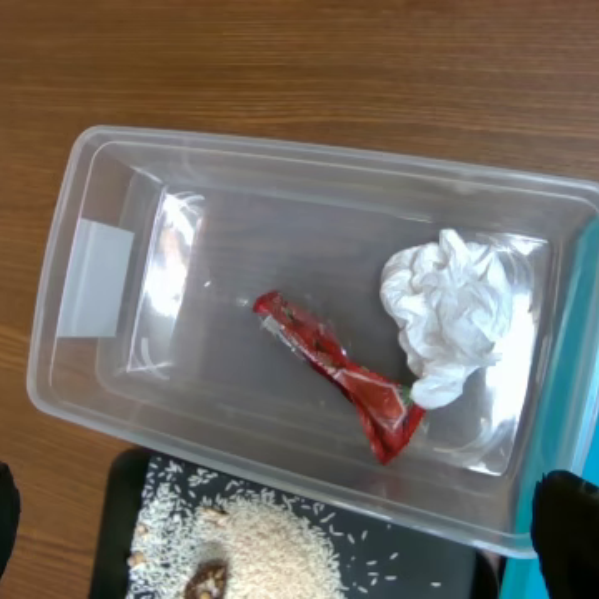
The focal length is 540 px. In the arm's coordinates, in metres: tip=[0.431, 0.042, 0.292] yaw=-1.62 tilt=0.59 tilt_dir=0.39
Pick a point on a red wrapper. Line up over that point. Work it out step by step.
Red wrapper: pixel (388, 415)
Spot straight below the gripper: (388, 382)
Offset right in the image ≈ 0.000 m
Offset up in the image ≈ -0.022 m
Image right, in the arm's axes = (cos(yaw), sin(yaw)) = (cos(-1.62), sin(-1.62)) = (-0.049, -0.999)
Image up, in the arm's axes = (-sin(yaw), cos(yaw)) = (0.999, -0.049)
Move = offset right · image right + offset up · image up = 0.000 · (-0.049, -0.999) + (-0.022) · (0.999, -0.049) = (-0.022, 0.001) m
New position = tip + move = (0.431, 0.042) + (-0.022, 0.001) = (0.409, 0.043) m
Distance to move = √((-0.022)² + 0.001²) = 0.022 m
Lined up already (within 0.02 m)? 0.022 ≥ 0.02, so no
